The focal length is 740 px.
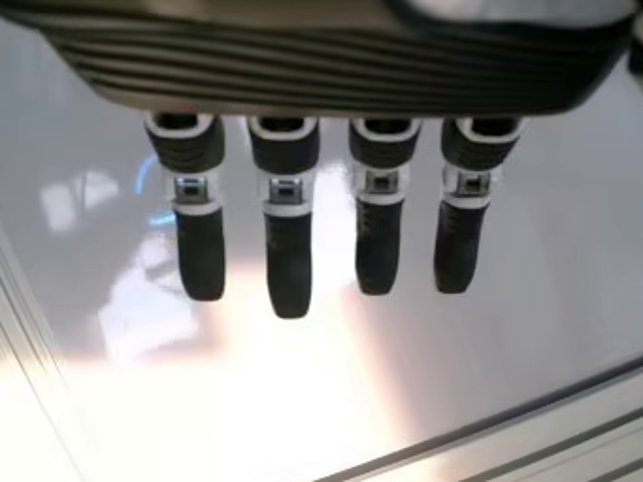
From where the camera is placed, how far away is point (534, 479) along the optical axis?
0.566 metres

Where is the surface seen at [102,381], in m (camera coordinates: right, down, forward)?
(-0.161, 0.102, 0.522)

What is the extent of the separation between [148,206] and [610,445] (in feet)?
1.346

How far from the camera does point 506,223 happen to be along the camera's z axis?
20.45 inches

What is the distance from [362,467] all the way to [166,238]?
234 millimetres

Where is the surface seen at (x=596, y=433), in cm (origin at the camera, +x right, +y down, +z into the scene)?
(22.5, 15.9, 56.6)

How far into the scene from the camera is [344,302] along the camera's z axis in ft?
1.726

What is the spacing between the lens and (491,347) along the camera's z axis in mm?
544

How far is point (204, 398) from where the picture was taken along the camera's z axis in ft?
1.746

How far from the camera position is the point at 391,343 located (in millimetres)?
535

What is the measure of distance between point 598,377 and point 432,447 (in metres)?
0.146

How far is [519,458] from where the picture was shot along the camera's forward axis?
0.563 metres

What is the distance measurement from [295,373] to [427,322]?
0.103 m

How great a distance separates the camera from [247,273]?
1.708 ft

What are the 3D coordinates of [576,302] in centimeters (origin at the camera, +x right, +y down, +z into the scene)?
(19.4, 4.6, 54.1)

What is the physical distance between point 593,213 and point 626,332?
10.7 centimetres

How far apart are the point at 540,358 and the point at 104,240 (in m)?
0.336

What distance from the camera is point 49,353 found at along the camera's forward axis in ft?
1.685
